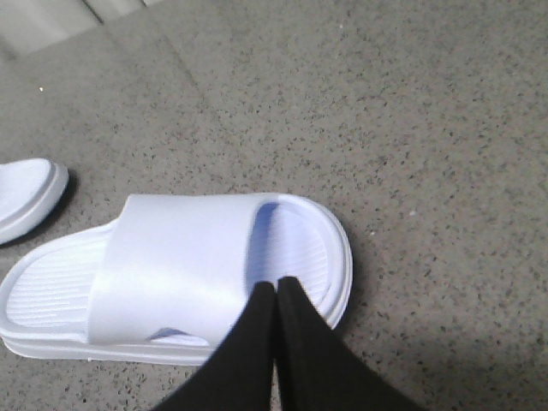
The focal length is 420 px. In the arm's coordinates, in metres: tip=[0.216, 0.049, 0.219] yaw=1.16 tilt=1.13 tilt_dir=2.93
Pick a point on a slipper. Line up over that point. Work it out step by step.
Slipper: pixel (151, 286)
Going straight down, the gripper lands at: (370, 405)
Gap right in the picture ≈ -0.086 m
Gap up in the picture ≈ 0.052 m
Picture right, in the arm's axes = (cos(yaw), sin(yaw)) = (cos(1.16), sin(1.16)) = (0.399, 0.917)
Picture up, in the arm's axes = (-sin(yaw), cos(yaw)) = (-0.917, 0.399)
Move = gap right × picture right + gap up × picture up = -0.086 × (0.399, 0.917) + 0.052 × (-0.917, 0.399) = (-0.082, -0.058) m
New position = tip + move = (0.216, 0.049) + (-0.082, -0.058) = (0.134, -0.009) m
Length of the move = √((-0.082)² + (-0.058)²) = 0.100 m
Lined up before moving (within 0.02 m)? 0.100 ≥ 0.02, so no
